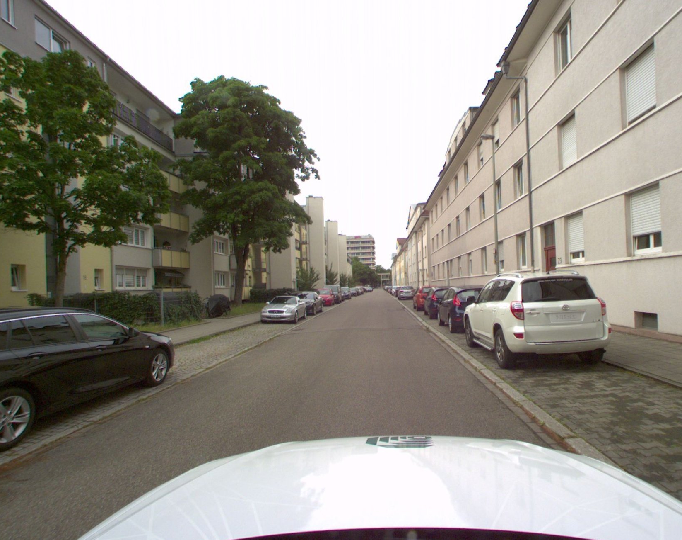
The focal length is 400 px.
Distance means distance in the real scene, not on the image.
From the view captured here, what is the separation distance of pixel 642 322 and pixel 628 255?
1.60 metres

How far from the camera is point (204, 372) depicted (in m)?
8.33

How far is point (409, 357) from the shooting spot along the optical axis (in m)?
8.34

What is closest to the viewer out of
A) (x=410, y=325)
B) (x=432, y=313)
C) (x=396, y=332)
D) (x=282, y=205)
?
(x=396, y=332)

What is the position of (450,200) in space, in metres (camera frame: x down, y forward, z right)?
(-5.58, 32.19, 9.05)

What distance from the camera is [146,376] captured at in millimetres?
7352

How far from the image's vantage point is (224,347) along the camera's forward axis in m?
11.9

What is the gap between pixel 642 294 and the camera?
8.32 metres

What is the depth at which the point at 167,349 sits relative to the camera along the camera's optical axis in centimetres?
788

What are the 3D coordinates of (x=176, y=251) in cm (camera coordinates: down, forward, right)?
(-123, 3143, -1189)

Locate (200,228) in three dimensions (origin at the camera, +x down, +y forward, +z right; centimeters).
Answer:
(-277, 2933, -953)

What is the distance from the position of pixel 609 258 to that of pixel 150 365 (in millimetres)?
10588

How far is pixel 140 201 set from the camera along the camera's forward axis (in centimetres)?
1608

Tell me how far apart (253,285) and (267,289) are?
1.57 m

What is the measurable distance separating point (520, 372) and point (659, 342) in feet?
11.8

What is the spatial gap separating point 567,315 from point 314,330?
408 inches

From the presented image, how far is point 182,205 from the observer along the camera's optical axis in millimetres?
33336

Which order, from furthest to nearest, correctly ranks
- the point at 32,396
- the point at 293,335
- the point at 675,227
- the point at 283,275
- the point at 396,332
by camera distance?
the point at 283,275 > the point at 293,335 > the point at 396,332 > the point at 675,227 > the point at 32,396

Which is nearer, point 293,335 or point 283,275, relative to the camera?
point 293,335

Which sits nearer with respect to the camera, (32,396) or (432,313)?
(32,396)

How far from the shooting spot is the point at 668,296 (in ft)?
24.5

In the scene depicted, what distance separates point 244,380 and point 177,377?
165 centimetres
